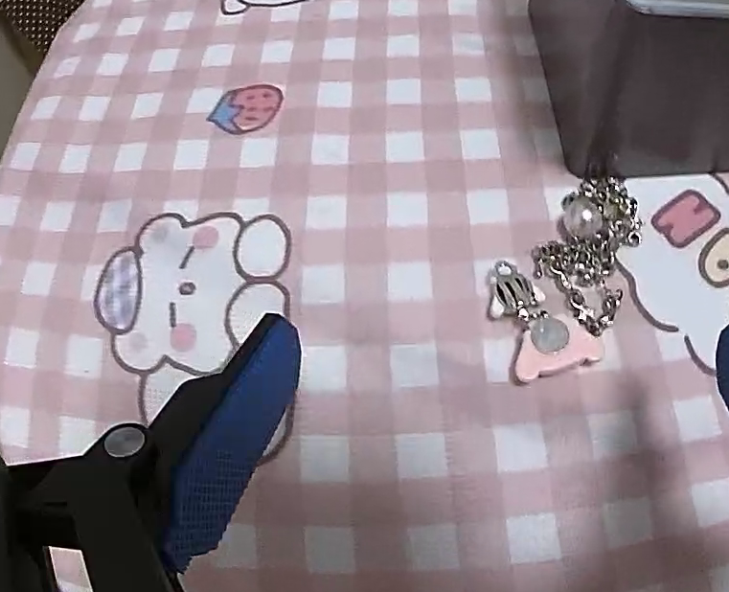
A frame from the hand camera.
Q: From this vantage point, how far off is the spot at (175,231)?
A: about 17.7 centimetres
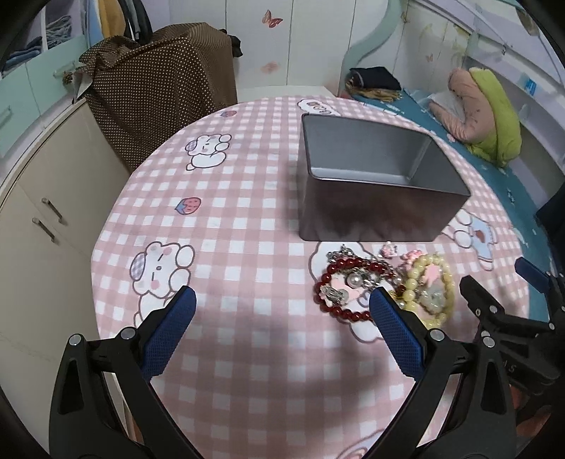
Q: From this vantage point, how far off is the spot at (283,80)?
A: about 121.4 centimetres
